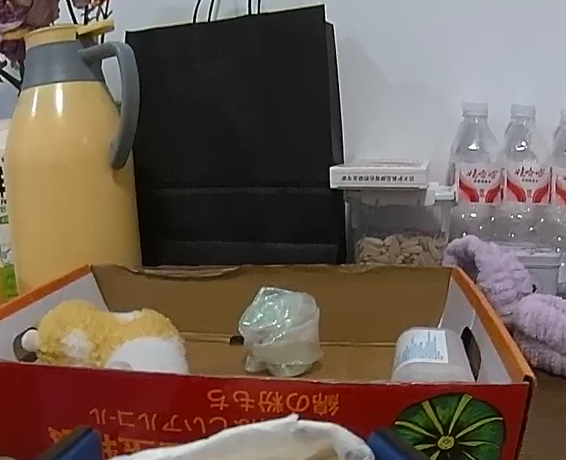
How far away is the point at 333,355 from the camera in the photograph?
431 mm

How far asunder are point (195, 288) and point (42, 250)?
0.544ft

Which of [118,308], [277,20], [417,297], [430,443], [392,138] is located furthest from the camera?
[392,138]

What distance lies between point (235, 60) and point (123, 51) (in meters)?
0.150

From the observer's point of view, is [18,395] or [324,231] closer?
[18,395]

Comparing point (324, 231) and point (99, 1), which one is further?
point (324, 231)

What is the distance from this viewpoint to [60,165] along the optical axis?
19.26 inches

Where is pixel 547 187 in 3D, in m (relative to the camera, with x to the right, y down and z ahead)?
(0.317, -0.060, 0.600)

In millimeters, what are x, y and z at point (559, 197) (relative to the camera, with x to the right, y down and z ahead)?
(332, -48, 596)

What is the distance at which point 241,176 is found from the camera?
0.613 meters

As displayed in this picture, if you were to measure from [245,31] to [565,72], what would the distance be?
0.402 m

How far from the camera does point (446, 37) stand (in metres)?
0.641

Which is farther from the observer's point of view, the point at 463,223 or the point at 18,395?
the point at 463,223

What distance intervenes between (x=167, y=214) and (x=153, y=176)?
0.162ft

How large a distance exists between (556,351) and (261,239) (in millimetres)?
345

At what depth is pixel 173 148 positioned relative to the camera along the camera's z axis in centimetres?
63.3

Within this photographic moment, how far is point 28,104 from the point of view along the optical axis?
50.0cm

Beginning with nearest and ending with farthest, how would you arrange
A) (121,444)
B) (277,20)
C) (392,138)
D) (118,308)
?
(121,444) < (118,308) < (277,20) < (392,138)

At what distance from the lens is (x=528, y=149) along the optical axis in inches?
24.43

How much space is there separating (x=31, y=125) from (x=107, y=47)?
0.107 m

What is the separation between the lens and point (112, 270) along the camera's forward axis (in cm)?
47.6

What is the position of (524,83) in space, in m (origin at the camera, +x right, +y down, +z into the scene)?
(0.307, -0.193, 0.629)

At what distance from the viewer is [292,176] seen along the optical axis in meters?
0.595
